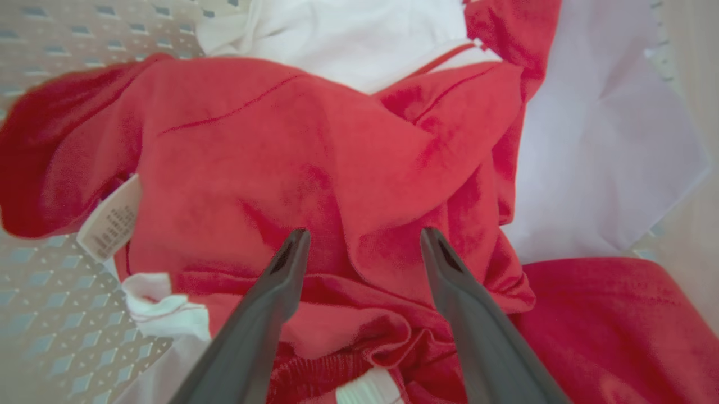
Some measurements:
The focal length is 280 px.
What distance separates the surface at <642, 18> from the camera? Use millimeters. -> 192 millimeters
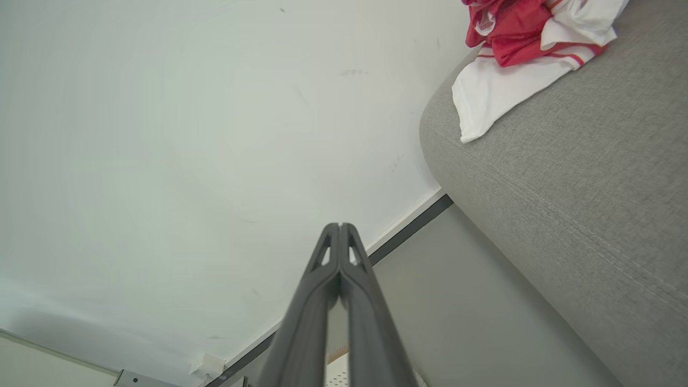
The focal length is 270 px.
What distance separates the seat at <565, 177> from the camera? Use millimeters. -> 198 millimeters
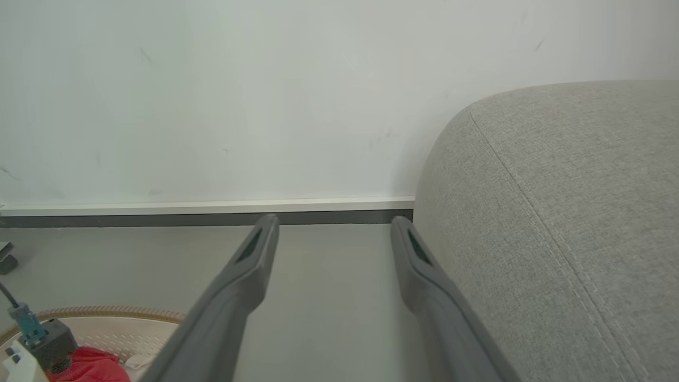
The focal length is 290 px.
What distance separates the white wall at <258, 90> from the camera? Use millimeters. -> 470 millimeters
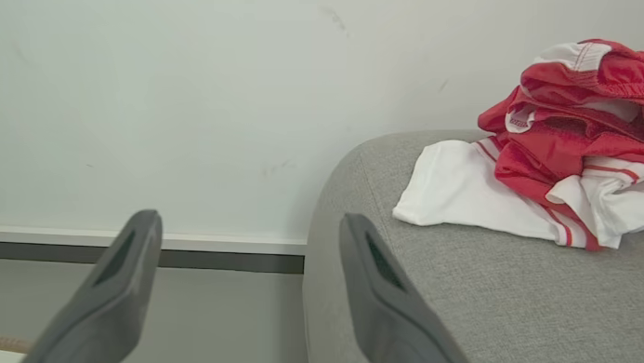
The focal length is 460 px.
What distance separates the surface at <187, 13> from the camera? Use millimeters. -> 573 millimeters
